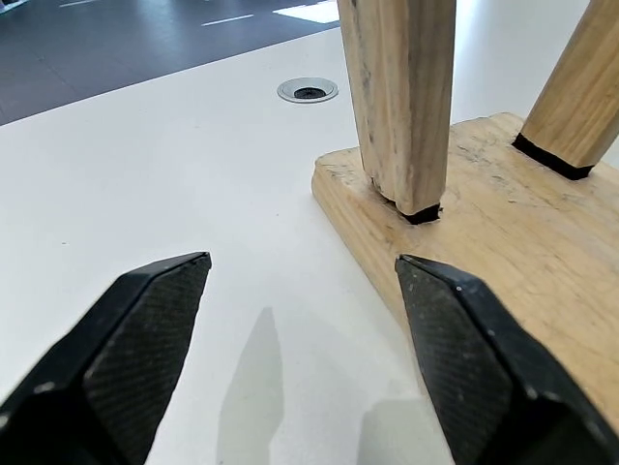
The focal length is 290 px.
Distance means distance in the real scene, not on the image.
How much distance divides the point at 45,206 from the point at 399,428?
221mm

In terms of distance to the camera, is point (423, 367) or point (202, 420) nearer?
point (423, 367)

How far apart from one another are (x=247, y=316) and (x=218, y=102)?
0.724ft

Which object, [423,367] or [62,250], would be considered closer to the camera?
[423,367]

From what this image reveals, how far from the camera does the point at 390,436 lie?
0.098m

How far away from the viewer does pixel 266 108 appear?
0.260m

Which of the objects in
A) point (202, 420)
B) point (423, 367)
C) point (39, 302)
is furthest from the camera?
point (39, 302)

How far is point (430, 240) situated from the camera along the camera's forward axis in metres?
0.120

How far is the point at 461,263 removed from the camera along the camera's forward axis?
112 mm

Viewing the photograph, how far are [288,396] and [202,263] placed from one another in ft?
0.188

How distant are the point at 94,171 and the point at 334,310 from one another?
18.7cm

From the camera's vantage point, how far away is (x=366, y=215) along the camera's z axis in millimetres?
135

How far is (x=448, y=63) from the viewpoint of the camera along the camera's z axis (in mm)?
91

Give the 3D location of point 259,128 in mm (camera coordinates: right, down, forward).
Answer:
(-40, -96, 237)

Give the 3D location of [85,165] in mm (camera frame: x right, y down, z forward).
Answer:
(-154, -57, 203)

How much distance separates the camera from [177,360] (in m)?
0.078

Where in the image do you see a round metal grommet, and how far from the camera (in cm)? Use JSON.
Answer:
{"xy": [308, 92], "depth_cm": 28.0}

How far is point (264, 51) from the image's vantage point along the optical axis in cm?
35.2
